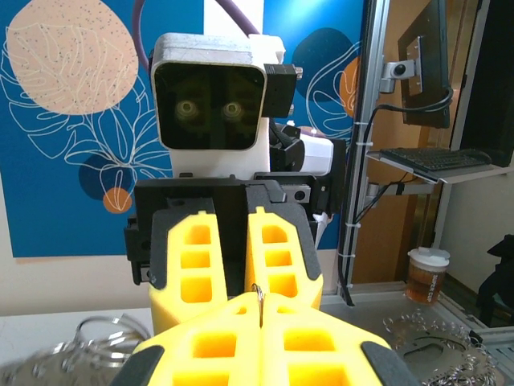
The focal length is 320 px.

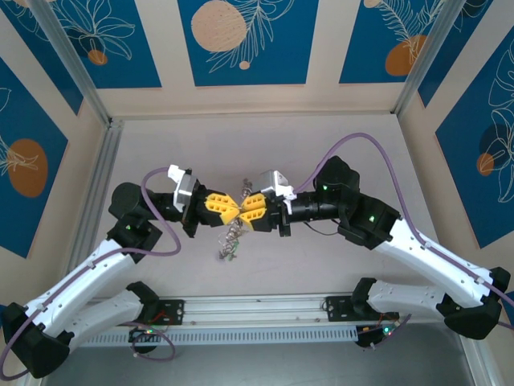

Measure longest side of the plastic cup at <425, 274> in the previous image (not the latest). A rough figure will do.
~6 inches.
